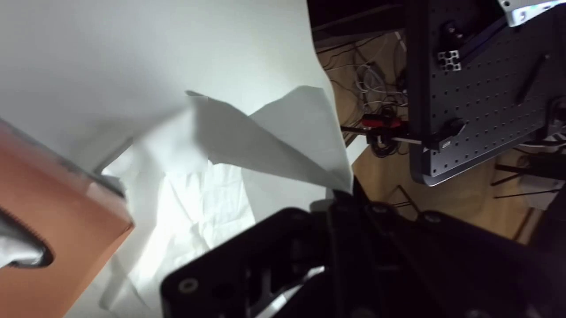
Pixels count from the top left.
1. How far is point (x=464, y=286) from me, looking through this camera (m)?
0.078 m.
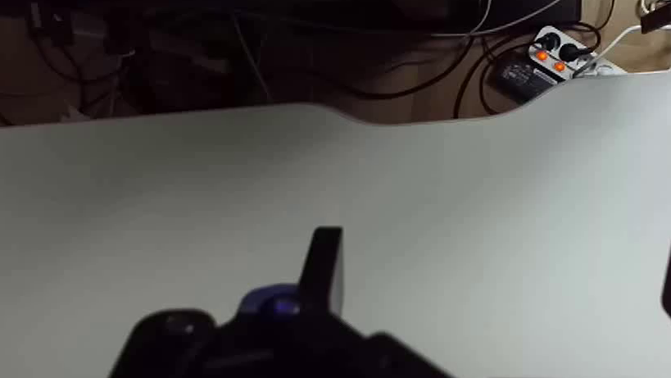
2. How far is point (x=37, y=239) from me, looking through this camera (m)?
0.690 m.
